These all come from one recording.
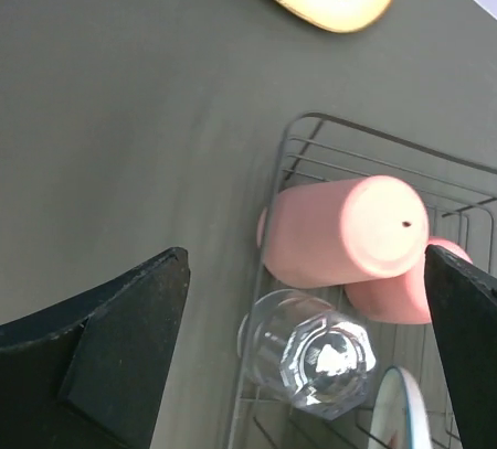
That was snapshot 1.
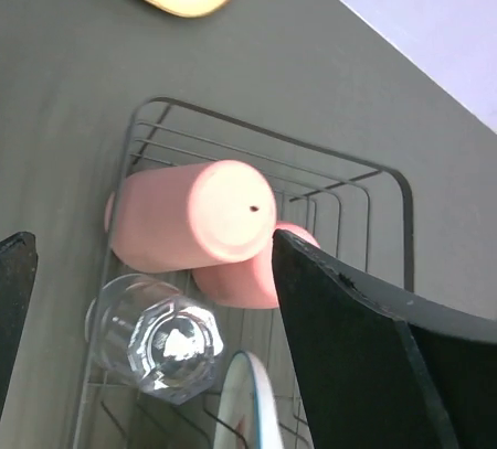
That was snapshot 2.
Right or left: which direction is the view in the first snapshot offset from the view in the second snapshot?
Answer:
Left.
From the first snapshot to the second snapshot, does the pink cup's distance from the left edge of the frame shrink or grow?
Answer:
Shrink.
